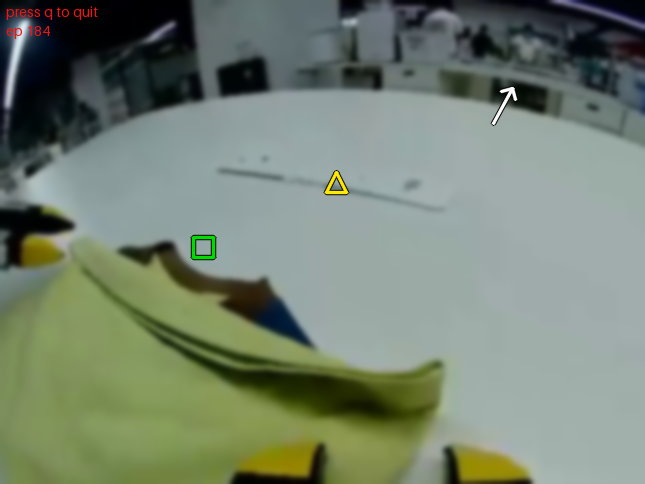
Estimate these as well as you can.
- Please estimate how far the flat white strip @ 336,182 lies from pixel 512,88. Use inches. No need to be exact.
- about 180 in
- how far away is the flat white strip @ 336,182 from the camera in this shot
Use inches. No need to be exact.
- about 13 in
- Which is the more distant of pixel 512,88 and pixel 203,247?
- pixel 512,88
